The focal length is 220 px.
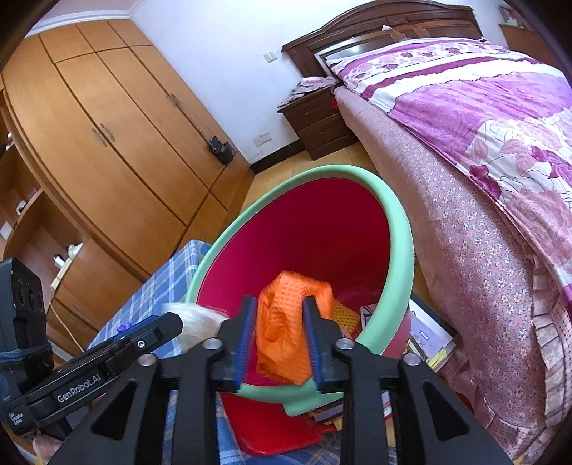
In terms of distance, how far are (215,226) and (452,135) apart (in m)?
1.403

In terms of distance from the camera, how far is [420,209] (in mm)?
361

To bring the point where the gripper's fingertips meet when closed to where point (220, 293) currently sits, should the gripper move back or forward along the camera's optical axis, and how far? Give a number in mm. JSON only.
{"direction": "forward", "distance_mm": 148}

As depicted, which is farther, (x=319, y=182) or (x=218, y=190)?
(x=218, y=190)

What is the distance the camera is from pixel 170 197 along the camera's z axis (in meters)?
1.159

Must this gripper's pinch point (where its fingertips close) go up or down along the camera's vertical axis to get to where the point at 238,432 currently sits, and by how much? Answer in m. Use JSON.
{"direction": "down", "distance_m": 0.142}

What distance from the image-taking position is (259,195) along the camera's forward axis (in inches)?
71.47

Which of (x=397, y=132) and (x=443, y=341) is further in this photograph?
(x=397, y=132)

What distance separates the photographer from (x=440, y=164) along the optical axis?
31.8 centimetres

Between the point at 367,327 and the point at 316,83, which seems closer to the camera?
the point at 367,327

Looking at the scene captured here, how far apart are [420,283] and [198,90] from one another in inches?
88.11

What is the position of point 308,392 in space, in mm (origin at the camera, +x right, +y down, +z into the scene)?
(17, 93, 117)

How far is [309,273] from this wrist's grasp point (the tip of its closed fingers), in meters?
0.234

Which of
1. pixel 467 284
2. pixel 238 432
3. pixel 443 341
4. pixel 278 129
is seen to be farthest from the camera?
pixel 278 129

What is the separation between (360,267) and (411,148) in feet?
1.070

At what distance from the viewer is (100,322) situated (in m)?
0.702

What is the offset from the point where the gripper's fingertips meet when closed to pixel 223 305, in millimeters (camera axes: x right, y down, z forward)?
(-77, 43, 146)

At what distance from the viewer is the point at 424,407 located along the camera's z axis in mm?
42

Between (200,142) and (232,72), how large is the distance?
761mm

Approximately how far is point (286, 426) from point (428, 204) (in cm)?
41.8

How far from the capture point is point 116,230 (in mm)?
805

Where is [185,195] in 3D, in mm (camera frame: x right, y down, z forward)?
(-600, -307, 1275)

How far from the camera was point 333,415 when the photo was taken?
28.3cm

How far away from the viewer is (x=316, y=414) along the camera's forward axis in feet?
0.965

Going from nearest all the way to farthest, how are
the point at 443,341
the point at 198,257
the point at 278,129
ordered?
the point at 443,341
the point at 198,257
the point at 278,129

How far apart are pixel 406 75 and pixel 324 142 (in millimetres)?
937

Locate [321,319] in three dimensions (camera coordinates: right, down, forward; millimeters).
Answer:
(19, 35, 97)
